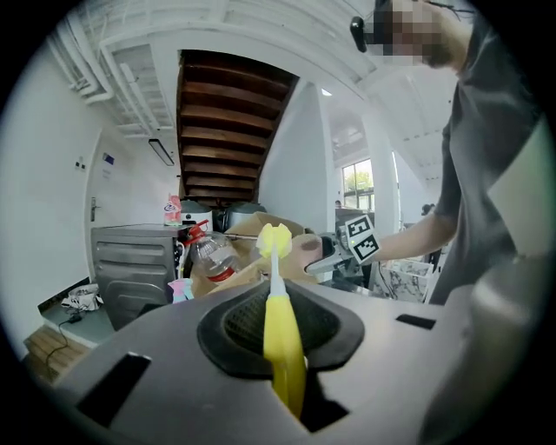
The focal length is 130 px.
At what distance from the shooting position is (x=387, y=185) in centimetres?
119.2

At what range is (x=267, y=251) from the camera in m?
0.173

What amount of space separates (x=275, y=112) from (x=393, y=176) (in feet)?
5.181

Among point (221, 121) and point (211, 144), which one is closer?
point (221, 121)

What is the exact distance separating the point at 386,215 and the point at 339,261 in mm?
1438

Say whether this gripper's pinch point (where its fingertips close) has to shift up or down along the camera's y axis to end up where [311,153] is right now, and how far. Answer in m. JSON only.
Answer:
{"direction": "up", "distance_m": 0.668}

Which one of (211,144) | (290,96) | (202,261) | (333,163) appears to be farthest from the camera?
(211,144)

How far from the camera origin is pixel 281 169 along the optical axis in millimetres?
1728

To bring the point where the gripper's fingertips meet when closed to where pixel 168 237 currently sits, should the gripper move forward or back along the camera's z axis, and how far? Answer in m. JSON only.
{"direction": "forward", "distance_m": 0.375}

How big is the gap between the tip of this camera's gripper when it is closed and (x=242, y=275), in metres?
0.449

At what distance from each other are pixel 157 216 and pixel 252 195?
255.8 cm

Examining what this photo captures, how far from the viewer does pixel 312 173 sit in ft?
3.747

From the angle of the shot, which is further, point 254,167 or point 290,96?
point 254,167

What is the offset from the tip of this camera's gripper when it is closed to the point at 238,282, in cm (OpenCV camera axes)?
(-16.4, 20.9, 38.1)

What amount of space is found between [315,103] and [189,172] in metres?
1.925

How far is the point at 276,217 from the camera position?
78.5 cm

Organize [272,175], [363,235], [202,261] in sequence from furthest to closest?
[272,175] → [202,261] → [363,235]

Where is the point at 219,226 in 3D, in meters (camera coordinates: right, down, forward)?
(-0.932, 0.140, 2.022)

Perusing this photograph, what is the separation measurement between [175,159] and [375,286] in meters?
4.466

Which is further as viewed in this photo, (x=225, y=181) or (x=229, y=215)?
(x=225, y=181)

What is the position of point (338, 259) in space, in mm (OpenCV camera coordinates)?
(139, 94, 271)

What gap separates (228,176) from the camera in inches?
80.32

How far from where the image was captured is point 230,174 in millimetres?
1949

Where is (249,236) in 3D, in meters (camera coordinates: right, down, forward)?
(-0.171, 0.121, 0.813)

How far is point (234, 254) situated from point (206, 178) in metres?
1.755

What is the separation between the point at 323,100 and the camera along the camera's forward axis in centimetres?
102.4

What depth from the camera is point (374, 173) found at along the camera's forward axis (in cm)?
131.8
